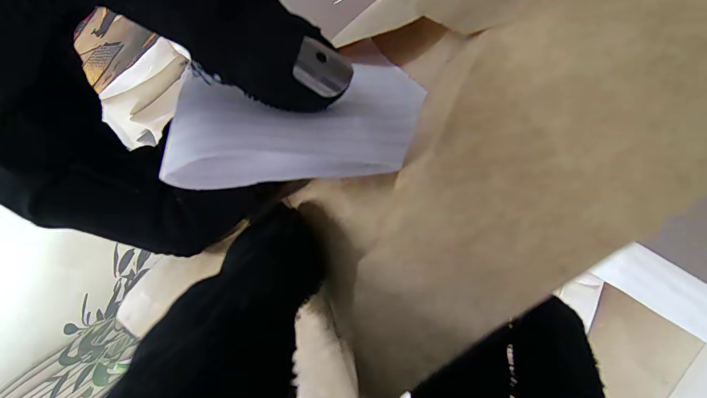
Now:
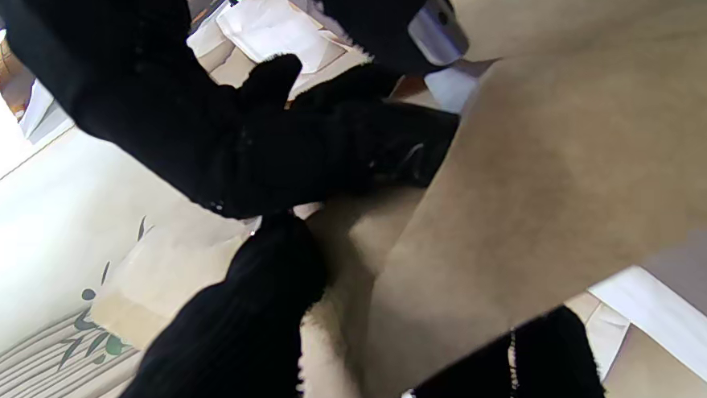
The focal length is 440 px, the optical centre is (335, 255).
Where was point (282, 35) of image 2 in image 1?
hidden
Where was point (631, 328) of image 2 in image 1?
[606, 287]
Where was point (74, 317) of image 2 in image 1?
[58, 354]
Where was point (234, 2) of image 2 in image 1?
hidden
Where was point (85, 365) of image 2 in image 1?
out of view
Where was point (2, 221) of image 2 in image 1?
out of view
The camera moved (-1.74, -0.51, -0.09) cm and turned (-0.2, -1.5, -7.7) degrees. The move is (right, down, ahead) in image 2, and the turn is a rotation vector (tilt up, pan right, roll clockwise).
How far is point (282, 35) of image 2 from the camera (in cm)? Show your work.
Match in image 1: hidden, so can't triangulate
Depth ≈ 88.3 cm
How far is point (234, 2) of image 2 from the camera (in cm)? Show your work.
Match in image 1: hidden, so can't triangulate
Depth ≈ 105.5 cm
